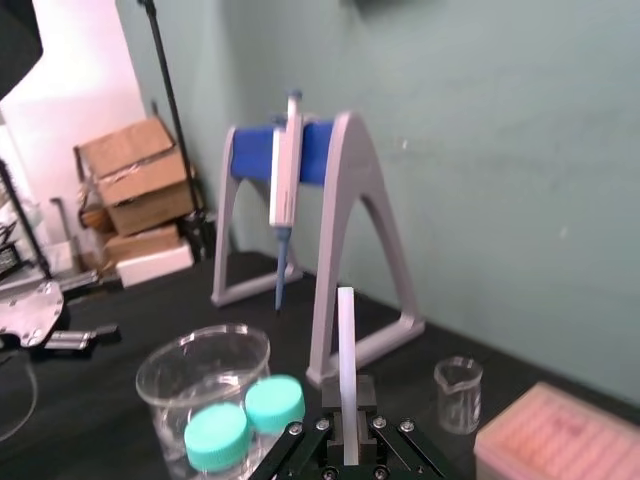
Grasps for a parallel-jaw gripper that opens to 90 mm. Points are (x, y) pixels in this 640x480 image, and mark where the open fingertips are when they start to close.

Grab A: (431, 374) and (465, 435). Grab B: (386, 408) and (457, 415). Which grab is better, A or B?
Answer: A

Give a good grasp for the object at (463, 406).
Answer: [[423, 397], [494, 403]]

